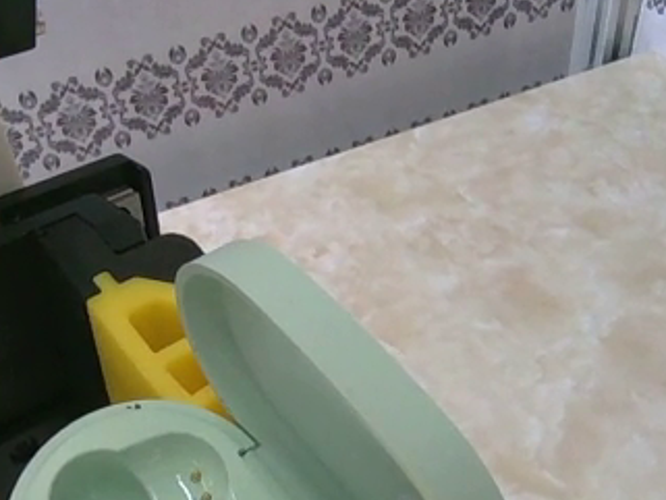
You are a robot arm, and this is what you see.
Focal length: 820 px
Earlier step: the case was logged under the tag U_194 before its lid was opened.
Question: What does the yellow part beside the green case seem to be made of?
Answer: It looks like plastic.

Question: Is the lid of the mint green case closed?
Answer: No, it's open.

Question: I need to know which is nearer the camera, the spot at (123,498) or the point at (488,241).
Answer: the spot at (123,498)

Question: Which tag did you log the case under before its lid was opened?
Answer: U_194

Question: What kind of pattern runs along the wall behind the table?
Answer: The wall has bands of dark, ornate damask-style motifs on a pale background.

